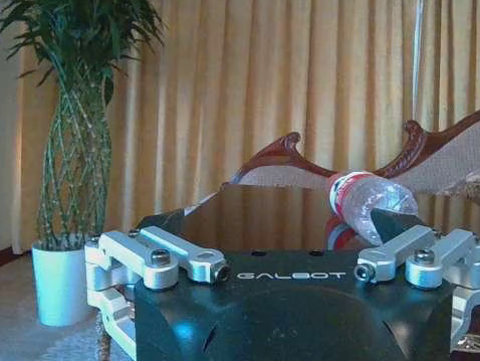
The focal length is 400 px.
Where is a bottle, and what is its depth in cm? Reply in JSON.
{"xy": [358, 192], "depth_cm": 43.8}
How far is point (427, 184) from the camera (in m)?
1.769
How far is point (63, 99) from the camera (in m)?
1.759
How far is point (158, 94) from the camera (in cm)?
248.4
